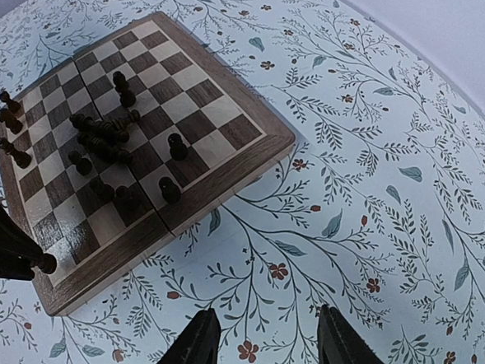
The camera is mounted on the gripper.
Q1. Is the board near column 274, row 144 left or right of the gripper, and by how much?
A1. 1.0 cm to the right.

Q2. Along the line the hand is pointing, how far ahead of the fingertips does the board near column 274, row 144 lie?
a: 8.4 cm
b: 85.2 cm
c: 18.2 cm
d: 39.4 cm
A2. c: 18.2 cm

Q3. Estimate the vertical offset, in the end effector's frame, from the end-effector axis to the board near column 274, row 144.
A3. 0.5 cm up.

